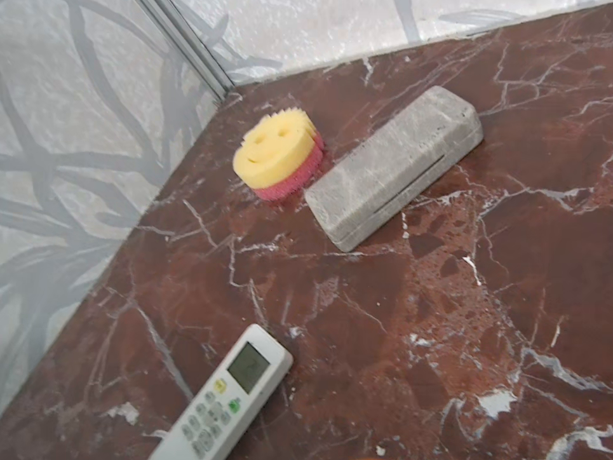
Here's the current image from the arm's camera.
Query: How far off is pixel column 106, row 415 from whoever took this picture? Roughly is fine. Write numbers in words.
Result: Forty-four centimetres.
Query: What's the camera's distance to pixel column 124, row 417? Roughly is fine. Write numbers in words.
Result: Forty-two centimetres.
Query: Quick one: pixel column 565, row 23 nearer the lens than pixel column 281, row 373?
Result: No.
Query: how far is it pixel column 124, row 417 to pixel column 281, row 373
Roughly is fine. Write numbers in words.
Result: Eighteen centimetres.
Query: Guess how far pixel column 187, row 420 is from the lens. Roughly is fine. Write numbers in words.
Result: Thirty-five centimetres.
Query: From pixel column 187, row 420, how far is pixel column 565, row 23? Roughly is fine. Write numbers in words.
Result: Forty-eight centimetres.
